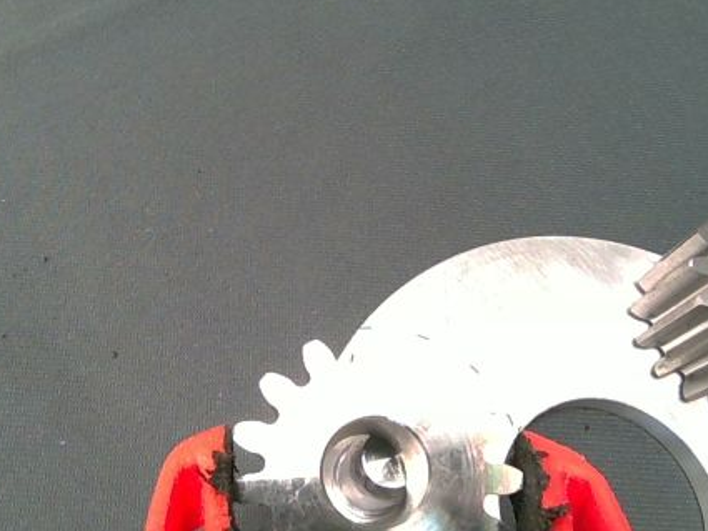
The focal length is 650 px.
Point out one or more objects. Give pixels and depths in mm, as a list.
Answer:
- shiny pin [380, 471]: 87 mm

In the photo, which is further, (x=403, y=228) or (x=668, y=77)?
(x=668, y=77)

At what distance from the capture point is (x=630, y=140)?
0.636ft

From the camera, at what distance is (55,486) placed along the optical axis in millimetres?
135

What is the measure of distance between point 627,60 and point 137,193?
15.2cm

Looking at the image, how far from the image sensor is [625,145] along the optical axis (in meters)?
0.193

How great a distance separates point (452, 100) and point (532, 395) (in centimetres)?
9.0

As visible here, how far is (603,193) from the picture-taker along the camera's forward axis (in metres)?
0.185

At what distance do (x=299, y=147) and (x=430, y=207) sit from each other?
0.129 feet

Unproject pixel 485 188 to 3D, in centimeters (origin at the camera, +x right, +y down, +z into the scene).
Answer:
(3.5, -2.1, 18.1)

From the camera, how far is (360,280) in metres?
0.165

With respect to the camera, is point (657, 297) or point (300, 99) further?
point (300, 99)

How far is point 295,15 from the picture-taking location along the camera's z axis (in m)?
0.199

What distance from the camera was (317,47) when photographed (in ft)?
0.639

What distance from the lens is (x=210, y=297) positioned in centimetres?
15.8

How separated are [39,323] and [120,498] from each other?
0.153ft

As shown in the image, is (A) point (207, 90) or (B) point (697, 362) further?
(A) point (207, 90)

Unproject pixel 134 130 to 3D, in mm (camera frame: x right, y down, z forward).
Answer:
(-60, -37, 175)
